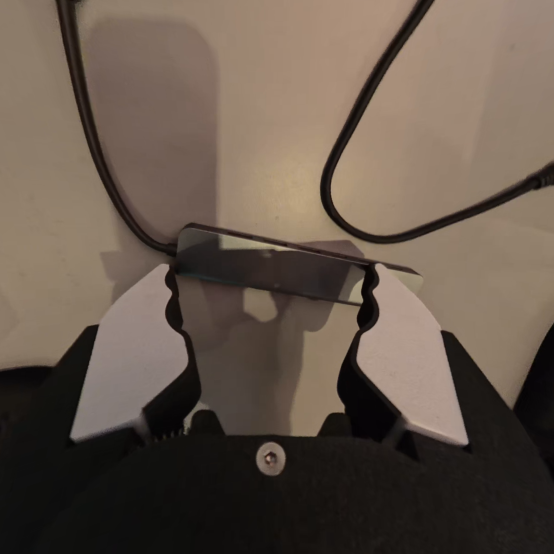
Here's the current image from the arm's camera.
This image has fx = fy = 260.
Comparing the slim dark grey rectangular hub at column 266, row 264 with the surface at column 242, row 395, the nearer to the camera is the slim dark grey rectangular hub at column 266, row 264.
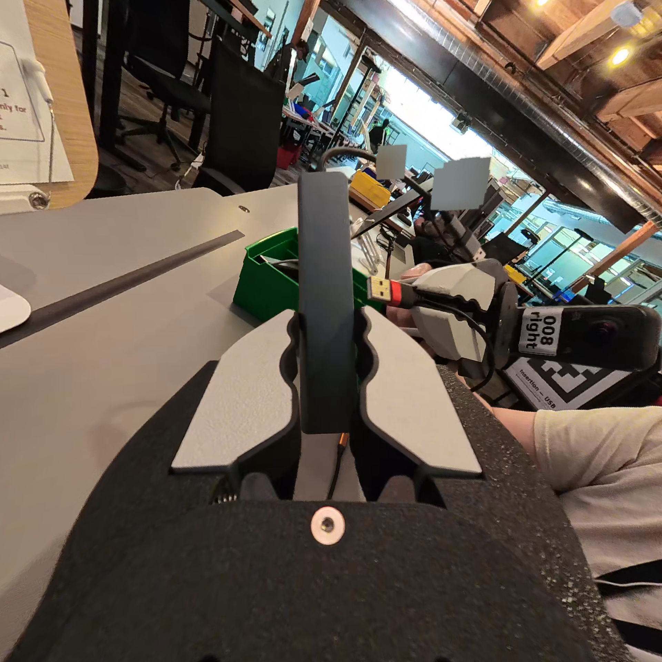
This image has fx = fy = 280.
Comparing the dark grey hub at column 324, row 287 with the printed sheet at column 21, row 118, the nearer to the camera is the dark grey hub.
